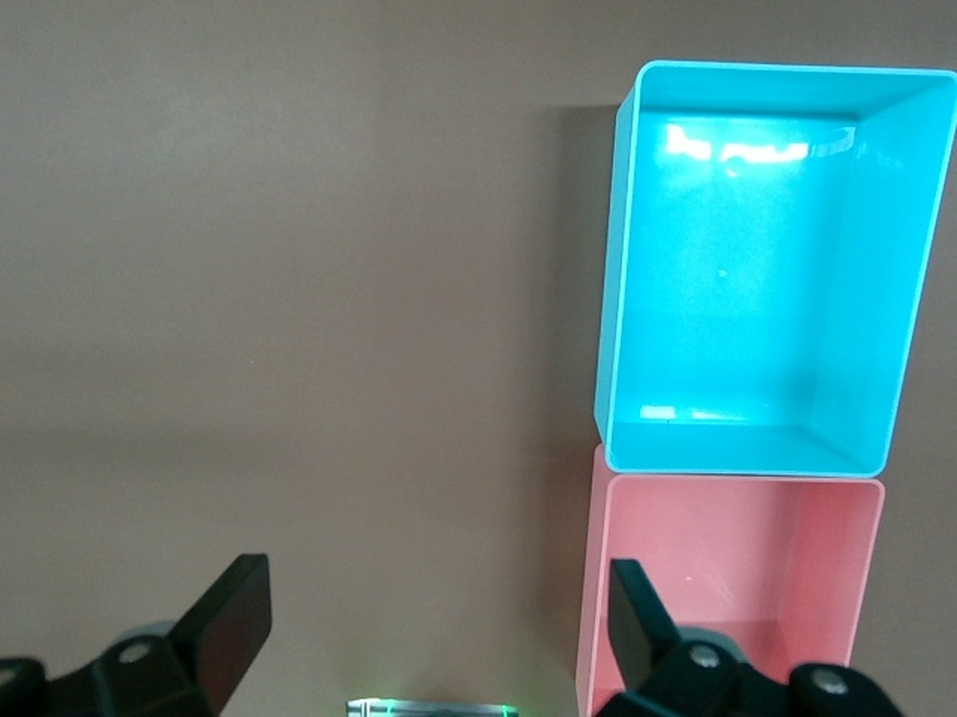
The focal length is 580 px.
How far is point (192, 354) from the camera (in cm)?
56.1
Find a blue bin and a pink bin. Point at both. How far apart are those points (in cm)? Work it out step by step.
Blue bin: pixel (775, 187), depth ≈ 52.7 cm
Pink bin: pixel (758, 560), depth ≈ 61.5 cm
Offset in the image plane ≈ 37.5 cm
Depth offset = 61.5 - 52.7 = 8.8 cm
Distance = √(offset in the image plane² + depth offset²) = √(37.5² + 8.8²) = 38.5 cm
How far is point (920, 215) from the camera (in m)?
0.442
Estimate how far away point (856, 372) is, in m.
0.512
